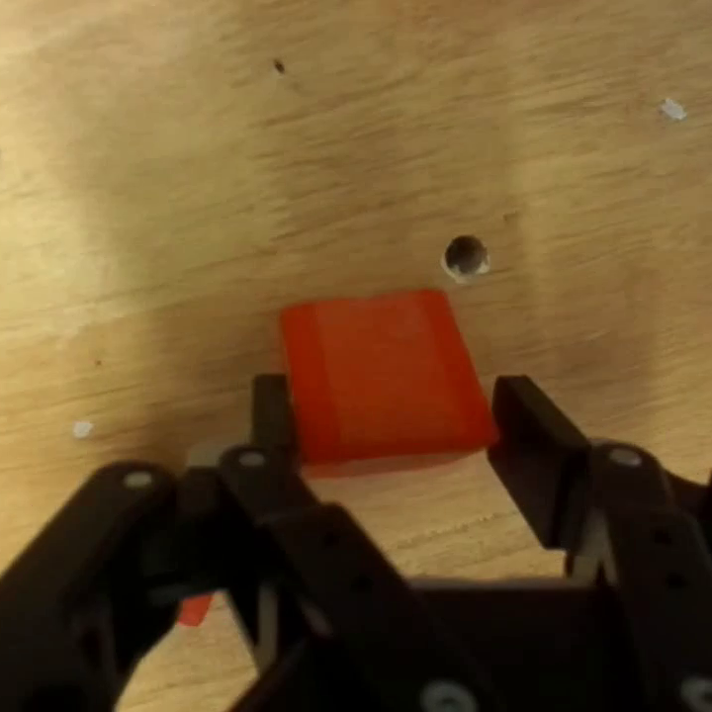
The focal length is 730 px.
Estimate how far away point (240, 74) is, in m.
0.159
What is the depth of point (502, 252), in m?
0.172
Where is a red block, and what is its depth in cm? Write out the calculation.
Pixel: (384, 382)
Edge pixels: (291, 389), (473, 367)
Size in the image = sqrt((473 - 291)^2 + (389 - 367)^2) = 183 px
Physical size ≈ 3.9 cm
Depth = focal length * physical size / size in the image = 730 * 3.9 / 183 = 15.6 cm
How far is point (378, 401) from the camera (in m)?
0.150
